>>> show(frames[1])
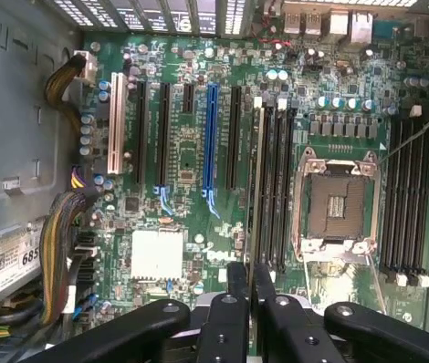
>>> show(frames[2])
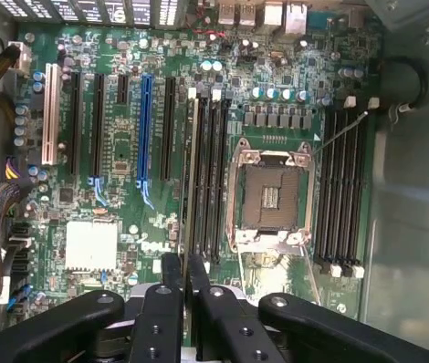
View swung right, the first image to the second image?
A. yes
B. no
A.
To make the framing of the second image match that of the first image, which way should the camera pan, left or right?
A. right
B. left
B.
